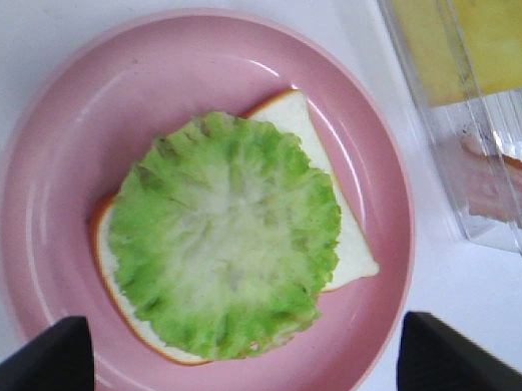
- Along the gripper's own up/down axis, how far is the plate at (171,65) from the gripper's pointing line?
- up: 57 millimeters
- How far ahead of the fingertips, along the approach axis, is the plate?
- roughly 149 millimeters
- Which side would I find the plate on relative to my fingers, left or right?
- left
